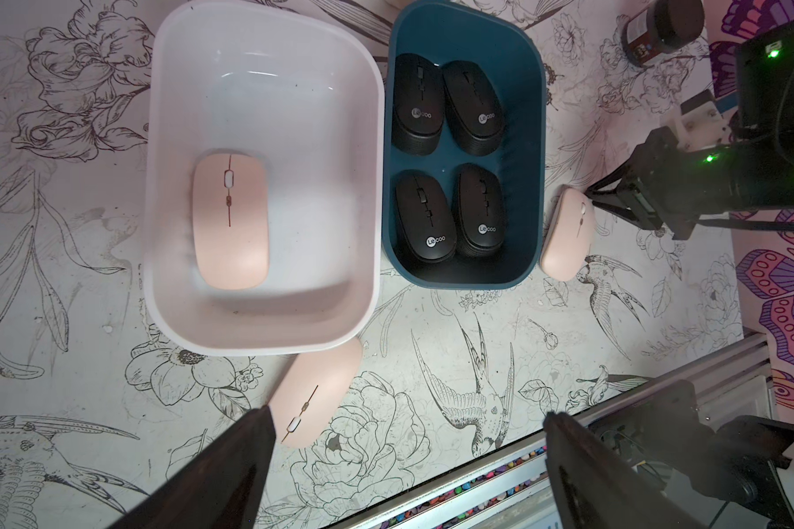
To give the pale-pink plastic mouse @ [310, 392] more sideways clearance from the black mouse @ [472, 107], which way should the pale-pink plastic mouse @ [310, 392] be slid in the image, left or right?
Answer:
Left.
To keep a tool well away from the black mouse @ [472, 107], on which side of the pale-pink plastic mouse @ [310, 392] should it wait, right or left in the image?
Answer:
Left.
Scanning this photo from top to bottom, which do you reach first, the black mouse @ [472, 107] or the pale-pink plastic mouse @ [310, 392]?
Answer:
The black mouse.
